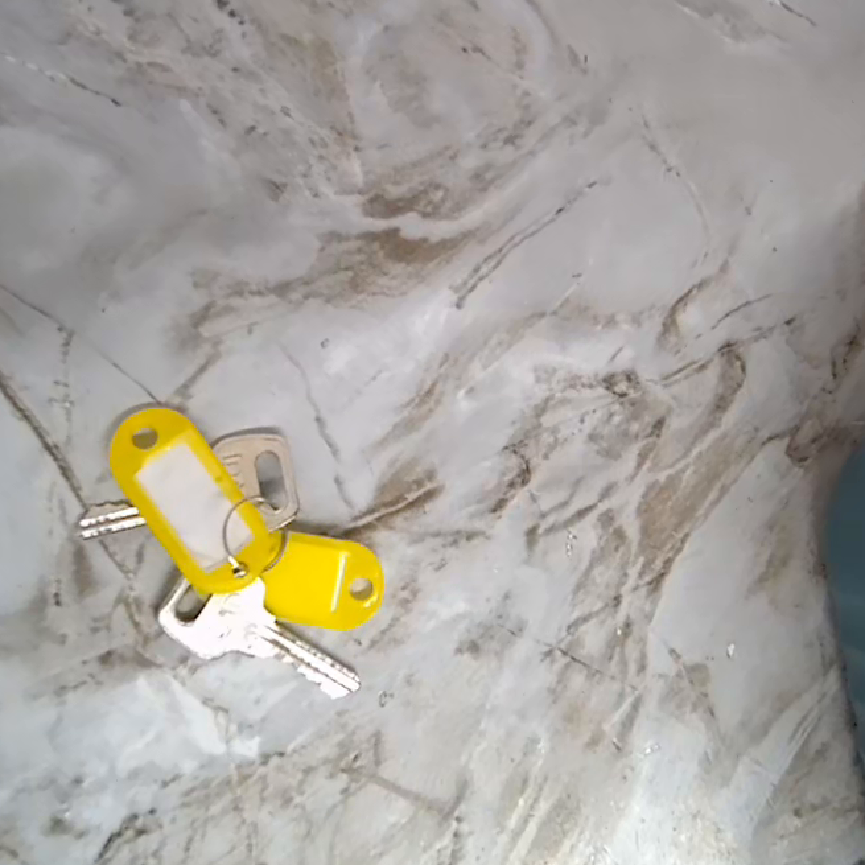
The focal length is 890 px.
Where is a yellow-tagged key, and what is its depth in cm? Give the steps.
Pixel: (207, 520)
Opposite edges: (125, 418), (254, 581)
Size in the image = sqrt((254 - 125)^2 + (581 - 418)^2) = 208 px
Physical size: about 4.9 cm
Distance = focal length * physical size / size in the image = 890 * 4.9 / 208 = 21.0 cm
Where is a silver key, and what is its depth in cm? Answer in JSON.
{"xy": [234, 626], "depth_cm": 22.6}
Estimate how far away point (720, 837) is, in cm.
26.3
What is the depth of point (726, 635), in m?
0.264
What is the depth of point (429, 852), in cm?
24.0
